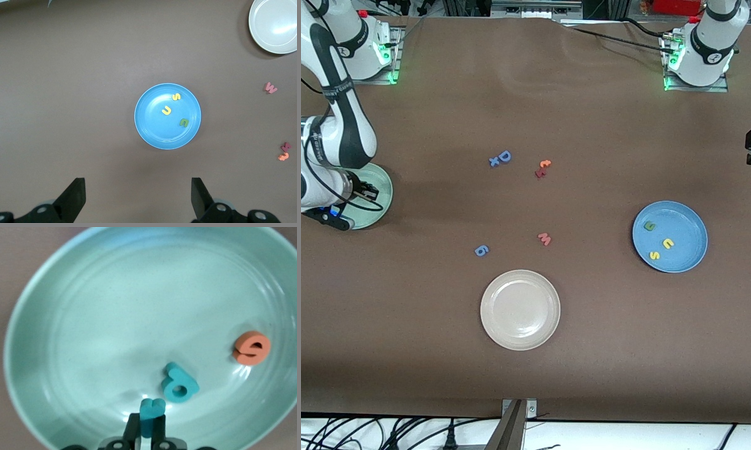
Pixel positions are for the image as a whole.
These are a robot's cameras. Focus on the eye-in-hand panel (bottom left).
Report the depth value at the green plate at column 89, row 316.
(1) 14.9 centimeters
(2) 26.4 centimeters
(1) 14.9 centimeters
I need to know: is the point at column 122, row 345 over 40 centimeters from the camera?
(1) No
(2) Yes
(1) No
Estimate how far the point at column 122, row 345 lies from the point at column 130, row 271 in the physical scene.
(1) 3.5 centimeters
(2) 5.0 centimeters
(2) 5.0 centimeters
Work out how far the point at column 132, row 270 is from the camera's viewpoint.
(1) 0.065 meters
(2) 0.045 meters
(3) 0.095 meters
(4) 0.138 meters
(4) 0.138 meters
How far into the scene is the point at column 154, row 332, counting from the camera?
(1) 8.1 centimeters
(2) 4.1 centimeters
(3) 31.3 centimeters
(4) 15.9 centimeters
(4) 15.9 centimeters
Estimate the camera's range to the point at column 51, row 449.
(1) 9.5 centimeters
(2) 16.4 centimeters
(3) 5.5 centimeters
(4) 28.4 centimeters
(2) 16.4 centimeters
